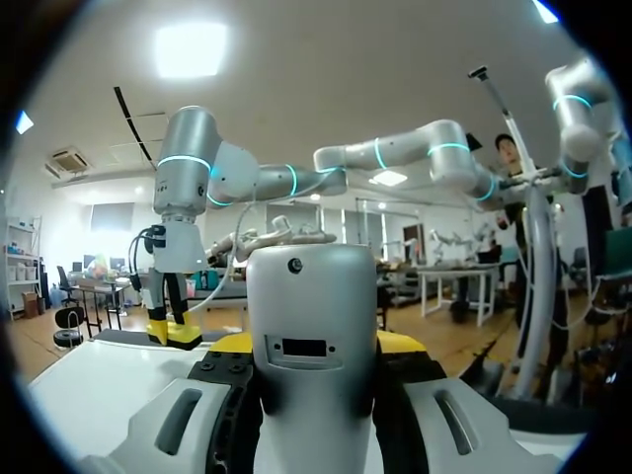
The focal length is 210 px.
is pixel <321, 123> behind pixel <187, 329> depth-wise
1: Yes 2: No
1
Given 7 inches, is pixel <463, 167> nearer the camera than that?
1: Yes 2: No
2
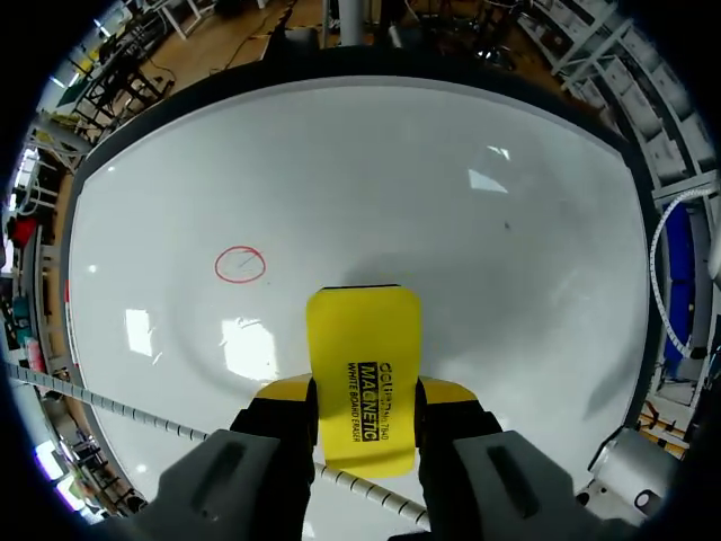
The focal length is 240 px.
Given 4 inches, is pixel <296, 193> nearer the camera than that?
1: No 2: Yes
1
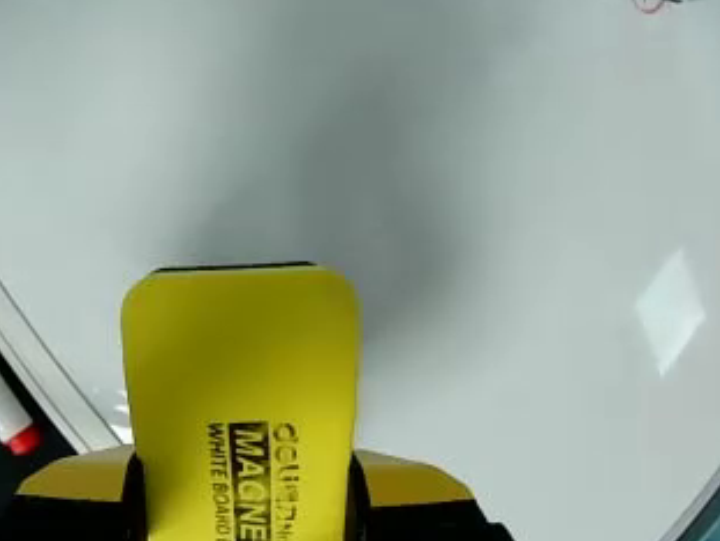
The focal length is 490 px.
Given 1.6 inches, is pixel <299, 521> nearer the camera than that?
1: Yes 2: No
2
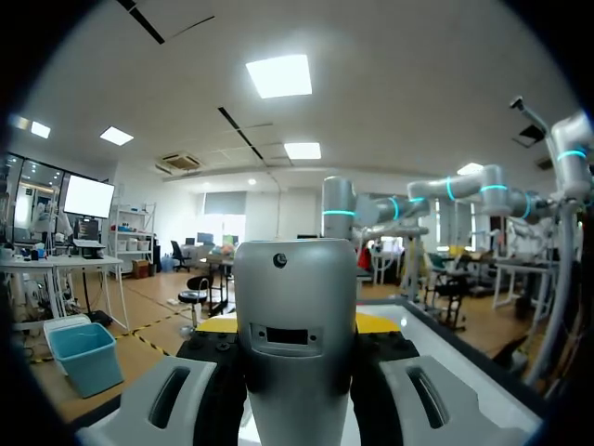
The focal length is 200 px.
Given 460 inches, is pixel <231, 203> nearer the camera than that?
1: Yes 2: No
1
